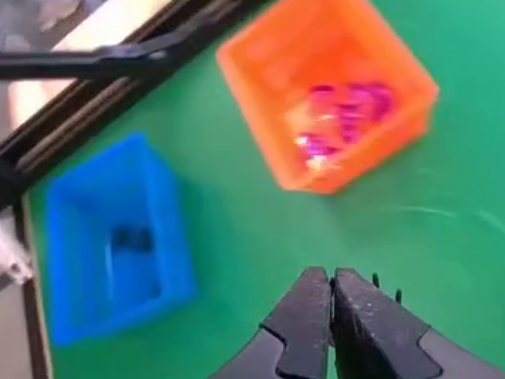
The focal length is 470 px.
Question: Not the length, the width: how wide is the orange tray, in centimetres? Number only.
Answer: 11.7

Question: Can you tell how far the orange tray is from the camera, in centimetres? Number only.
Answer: 39.5

